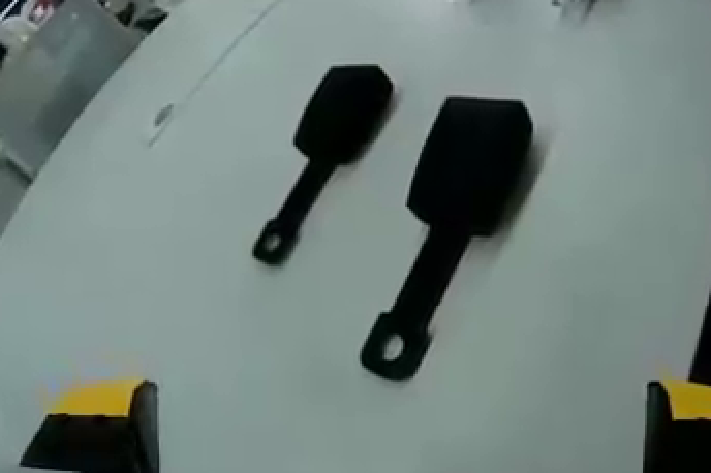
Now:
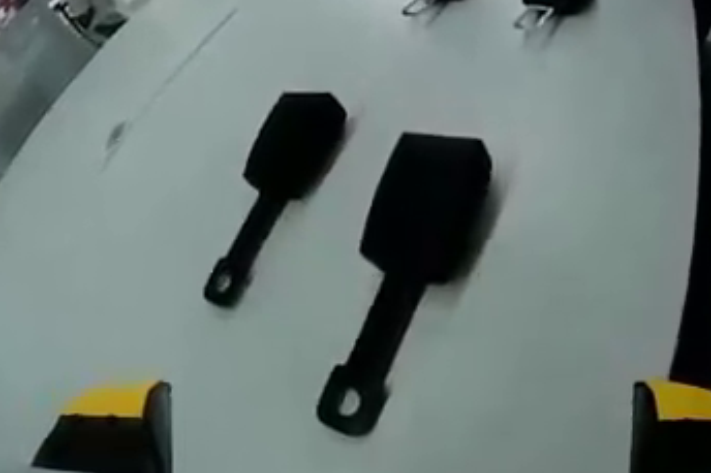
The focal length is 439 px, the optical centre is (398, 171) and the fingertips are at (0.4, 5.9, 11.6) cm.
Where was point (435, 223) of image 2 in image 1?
[479, 176]
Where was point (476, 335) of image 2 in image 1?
[518, 284]
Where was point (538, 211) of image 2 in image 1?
[578, 172]
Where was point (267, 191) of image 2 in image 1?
[316, 157]
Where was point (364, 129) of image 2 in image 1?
[410, 98]
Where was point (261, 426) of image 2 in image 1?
[303, 376]
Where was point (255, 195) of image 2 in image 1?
[304, 161]
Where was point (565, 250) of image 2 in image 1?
[603, 205]
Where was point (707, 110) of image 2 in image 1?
out of view
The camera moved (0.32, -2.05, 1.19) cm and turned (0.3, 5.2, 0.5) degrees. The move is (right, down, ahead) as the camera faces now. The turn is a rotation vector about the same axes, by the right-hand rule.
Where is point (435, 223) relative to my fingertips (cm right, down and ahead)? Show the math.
In image 1: (479, 176)
Lens distortion: small
Without the rotation = (479, 176) rotated by (-0.3, -5.2, -0.5) degrees = (438, 178)
Disparity in y = 178 − 223 = -45 px
Pixels from centre = 178 − 171 = 7 px
Depth = (focal length × move down − pixels from centre × move ahead) ÷ disparity = (439 × (-2.05) − 7 × 1.19) ÷ (-45) = (-899.95 − 8.33) ÷ (-45) = -908.28 ÷ (-45) = 20.2 cm
Right of the camera = (x − centre x) × depth ÷ focal length = (435 − 398) × 20.2 ÷ 439 = 1.7 cm
Down from the camera = (y − centre y) × depth ÷ focal length = (223 − 171) × 20.2 ÷ 439 = 2.4 cm
Offset = (right, down, depth) − fingertips = (1.7, 2.4, 20.2) − (0.4, 5.9, 11.6) = (1.3, -3.5, 8.6) cm
Between the fingers? no
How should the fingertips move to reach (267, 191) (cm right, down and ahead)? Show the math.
In image 1: (316, 157)
Lens distortion: small
Without the rotation = (316, 157) rotated by (-0.3, -5.2, -0.5) degrees = (274, 160)
Disparity in y = 160 − 191 = -31 px
Pixels from centre = 160 − 171 = -11 px
Depth = (focal length × move down − pixels from centre × move ahead) ÷ disparity = (439 × (-2.05) − (-11) × 1.19) ÷ (-31) = (-899.95 − (-13.09)) ÷ (-31) = -886.86 ÷ (-31) = 28.6 cm
Right of the camera ≈ -8.8 cm
Down from the camera ≈ 1.3 cm
Offset = (right, down, depth) − fingertips = (-8.8, 1.3, 28.6) − (0.4, 5.9, 11.6) = (-9.2, -4.6, 17.0) cm
Between the fingers? no
